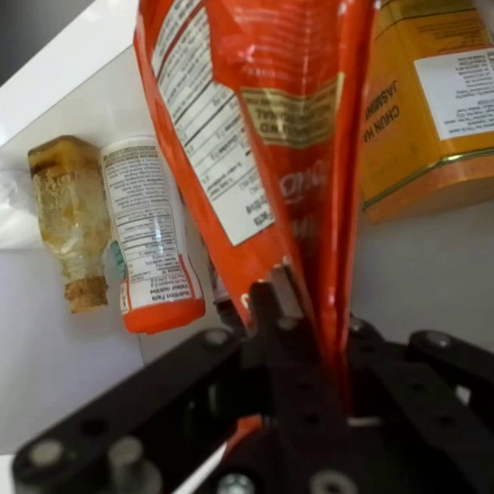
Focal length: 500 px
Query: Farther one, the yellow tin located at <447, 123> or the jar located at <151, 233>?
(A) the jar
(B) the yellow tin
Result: (A)
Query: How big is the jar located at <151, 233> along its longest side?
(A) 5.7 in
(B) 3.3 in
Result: (A)
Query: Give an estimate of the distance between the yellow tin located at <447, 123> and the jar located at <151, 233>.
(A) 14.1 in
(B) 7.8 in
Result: (B)
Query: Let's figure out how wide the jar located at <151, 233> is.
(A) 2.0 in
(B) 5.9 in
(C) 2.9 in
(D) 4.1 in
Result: (A)
